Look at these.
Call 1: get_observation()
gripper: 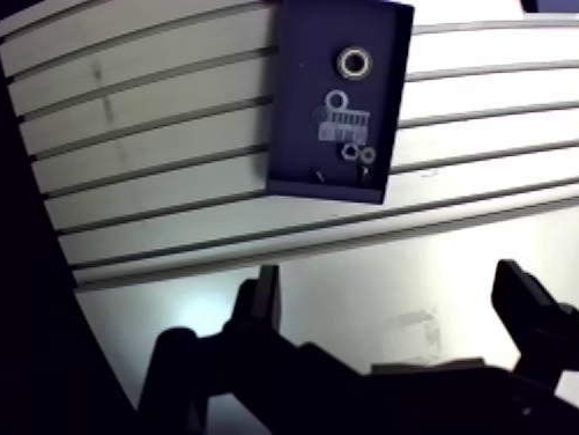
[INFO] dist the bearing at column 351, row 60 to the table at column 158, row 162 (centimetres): 23.3
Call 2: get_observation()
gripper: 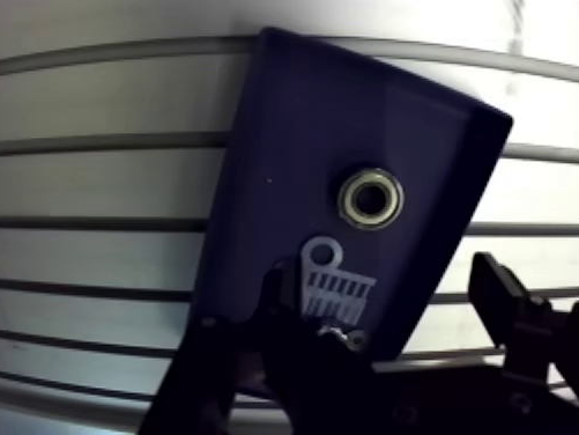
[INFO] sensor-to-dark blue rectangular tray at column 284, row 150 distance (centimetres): 22.6
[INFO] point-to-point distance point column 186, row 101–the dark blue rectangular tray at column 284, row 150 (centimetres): 5.8
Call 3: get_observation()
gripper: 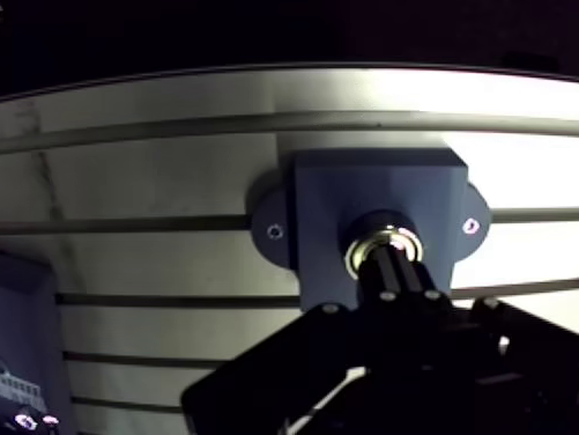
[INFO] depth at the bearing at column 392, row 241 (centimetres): 18.0
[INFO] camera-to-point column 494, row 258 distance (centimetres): 22.7
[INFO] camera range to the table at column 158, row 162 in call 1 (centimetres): 47.3
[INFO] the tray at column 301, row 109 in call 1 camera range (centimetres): 44.6
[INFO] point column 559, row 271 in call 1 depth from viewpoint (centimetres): 52.7
